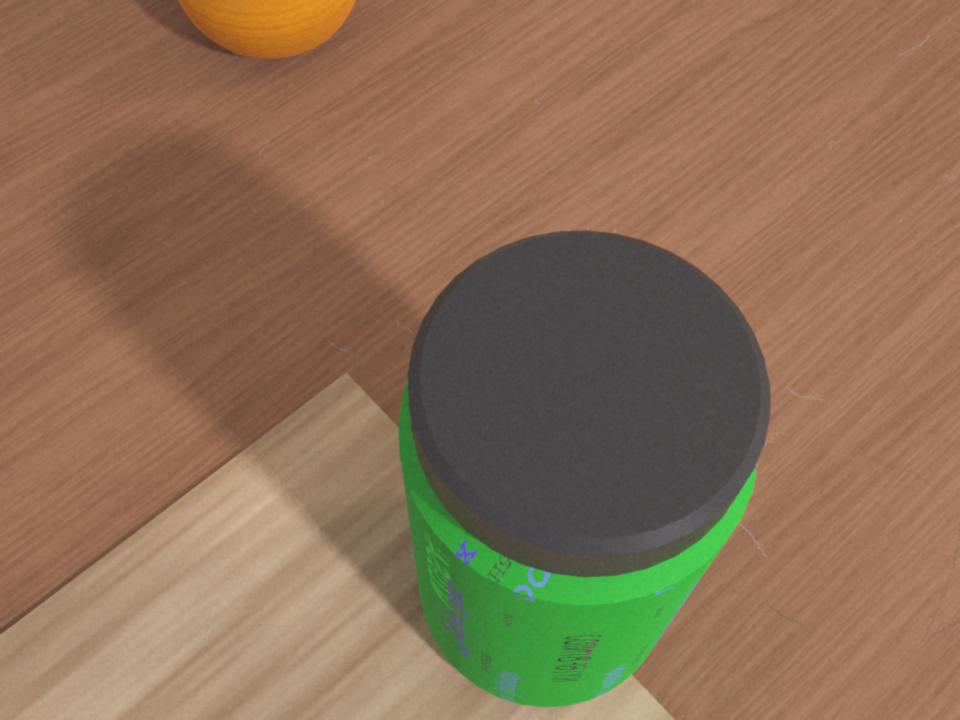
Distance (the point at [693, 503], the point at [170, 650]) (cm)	15.9
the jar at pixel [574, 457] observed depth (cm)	16.1
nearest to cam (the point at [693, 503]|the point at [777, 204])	point at [693, 503]
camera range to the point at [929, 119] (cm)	34.7
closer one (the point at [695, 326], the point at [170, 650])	point at [695, 326]
